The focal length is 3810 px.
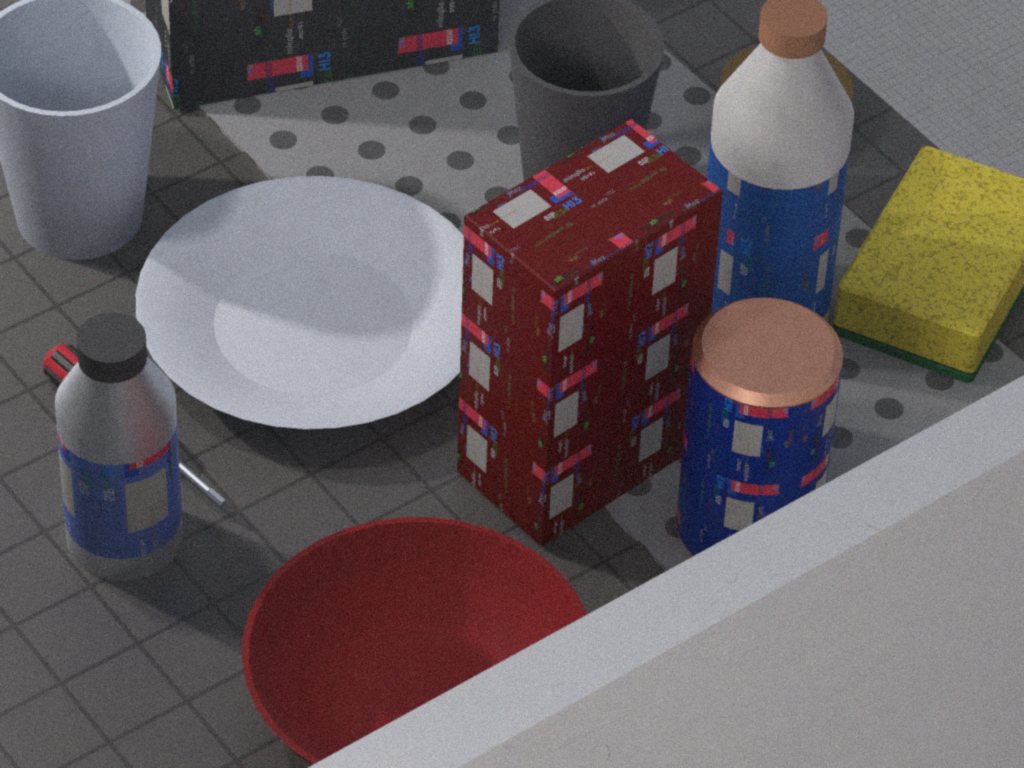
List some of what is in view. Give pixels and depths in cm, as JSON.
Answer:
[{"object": "can", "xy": [755, 416], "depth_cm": 164.4}, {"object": "bowl", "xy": [391, 624], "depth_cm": 169.8}]

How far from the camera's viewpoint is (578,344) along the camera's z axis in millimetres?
1654

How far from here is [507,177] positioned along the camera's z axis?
1903mm

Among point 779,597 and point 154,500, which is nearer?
point 779,597

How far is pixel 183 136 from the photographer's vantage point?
192.0cm

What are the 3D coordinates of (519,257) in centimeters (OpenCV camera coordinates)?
(0.3, -5.4, 162.8)

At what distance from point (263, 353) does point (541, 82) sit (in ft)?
0.603

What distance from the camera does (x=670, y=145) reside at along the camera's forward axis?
1.922 metres

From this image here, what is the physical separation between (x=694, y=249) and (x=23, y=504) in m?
0.333

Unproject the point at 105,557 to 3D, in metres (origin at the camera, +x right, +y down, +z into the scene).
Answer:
(-0.182, 0.078, 1.708)

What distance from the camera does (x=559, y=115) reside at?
71.29 inches

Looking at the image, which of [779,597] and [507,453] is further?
[507,453]

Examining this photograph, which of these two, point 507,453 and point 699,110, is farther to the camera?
point 699,110

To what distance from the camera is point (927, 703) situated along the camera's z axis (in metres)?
1.028

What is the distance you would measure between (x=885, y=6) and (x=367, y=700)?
1.832m

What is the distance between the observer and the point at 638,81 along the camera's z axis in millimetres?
1804

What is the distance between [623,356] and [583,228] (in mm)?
73

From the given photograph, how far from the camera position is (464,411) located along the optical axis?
1.731 metres
